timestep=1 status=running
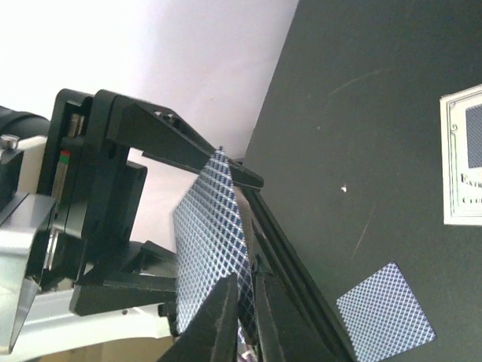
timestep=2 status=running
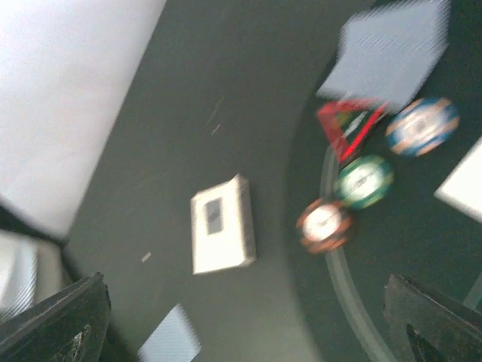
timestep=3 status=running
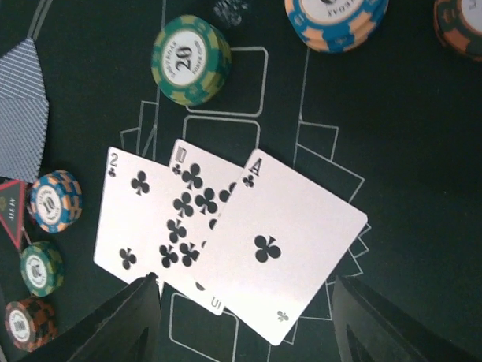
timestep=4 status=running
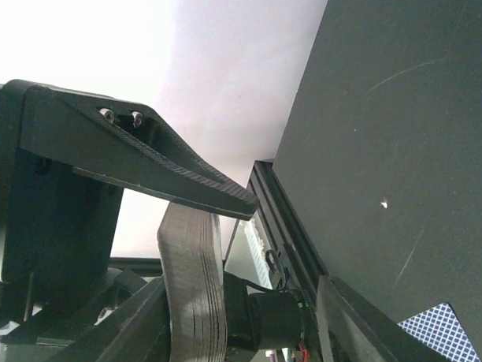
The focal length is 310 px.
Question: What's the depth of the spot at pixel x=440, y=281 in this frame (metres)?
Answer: 0.214

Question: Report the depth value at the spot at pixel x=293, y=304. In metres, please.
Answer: 0.357

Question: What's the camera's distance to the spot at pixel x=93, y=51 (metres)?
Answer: 0.454

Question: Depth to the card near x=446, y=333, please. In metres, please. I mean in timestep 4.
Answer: 0.206

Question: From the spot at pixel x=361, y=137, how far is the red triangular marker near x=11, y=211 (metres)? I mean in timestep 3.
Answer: 0.261

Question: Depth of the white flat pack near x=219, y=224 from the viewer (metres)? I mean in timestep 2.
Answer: 0.333

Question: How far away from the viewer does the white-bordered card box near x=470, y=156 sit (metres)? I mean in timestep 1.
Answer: 0.197

